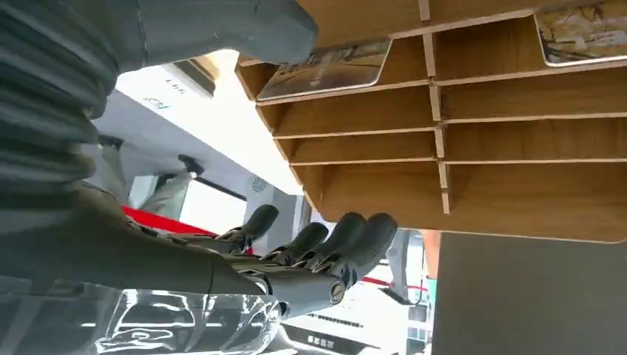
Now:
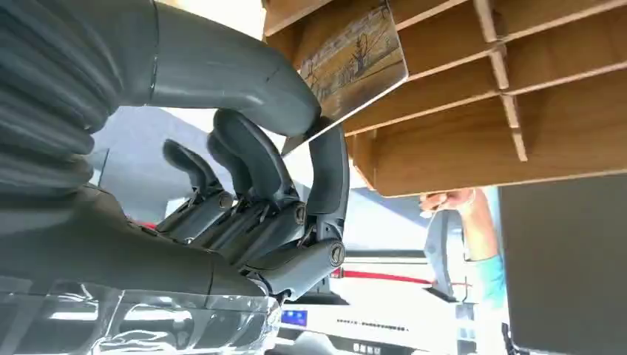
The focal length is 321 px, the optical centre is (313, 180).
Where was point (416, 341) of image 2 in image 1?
[369, 337]
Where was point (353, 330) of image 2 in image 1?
[309, 322]
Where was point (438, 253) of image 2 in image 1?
[399, 256]
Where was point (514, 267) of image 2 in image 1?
[442, 299]
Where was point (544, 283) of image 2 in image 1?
[463, 316]
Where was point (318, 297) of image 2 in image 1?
hidden
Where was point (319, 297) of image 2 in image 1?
hidden
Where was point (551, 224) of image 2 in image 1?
[477, 265]
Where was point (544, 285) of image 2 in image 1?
[462, 317]
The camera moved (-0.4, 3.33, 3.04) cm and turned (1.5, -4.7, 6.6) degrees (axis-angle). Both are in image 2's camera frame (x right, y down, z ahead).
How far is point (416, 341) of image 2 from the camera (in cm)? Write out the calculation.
In image 1: (369, 337)
Lens distortion: small
Corrected for the turn = (369, 337) rotated by (-1.5, 4.7, -6.6) degrees = (416, 342)
Parallax in y = 342 - 341 = 1 px, too small to triangulate
Estimated depth: about 719.0 cm
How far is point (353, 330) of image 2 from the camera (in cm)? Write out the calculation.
In image 1: (309, 322)
Lens distortion: small
Corrected for the turn = (309, 322) rotated by (-1.5, 4.7, -6.6) degrees = (353, 331)
Parallax in y = 331 - 330 = 1 px, too small to triangulate
Estimated depth: about 782.0 cm
